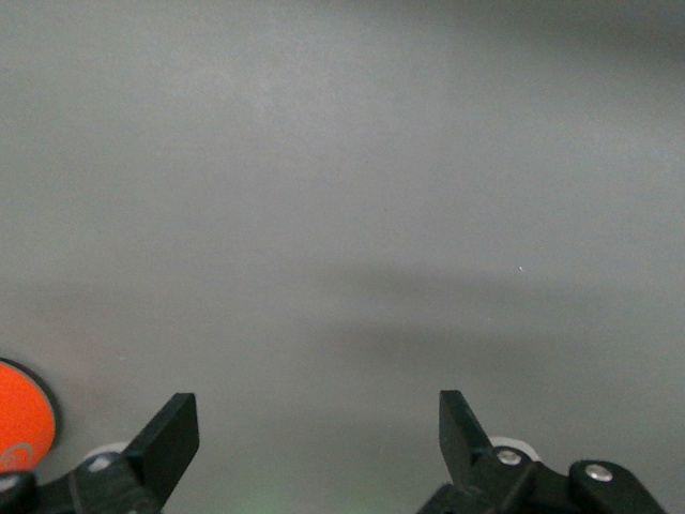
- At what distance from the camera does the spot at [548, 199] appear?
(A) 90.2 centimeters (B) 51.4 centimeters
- B
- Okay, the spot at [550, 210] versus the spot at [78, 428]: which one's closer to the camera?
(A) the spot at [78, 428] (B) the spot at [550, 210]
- B
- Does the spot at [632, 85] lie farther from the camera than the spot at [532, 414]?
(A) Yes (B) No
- B
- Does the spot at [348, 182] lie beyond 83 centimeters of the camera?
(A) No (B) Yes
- A
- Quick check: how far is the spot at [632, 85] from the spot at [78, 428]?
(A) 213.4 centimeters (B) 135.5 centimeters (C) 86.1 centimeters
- C
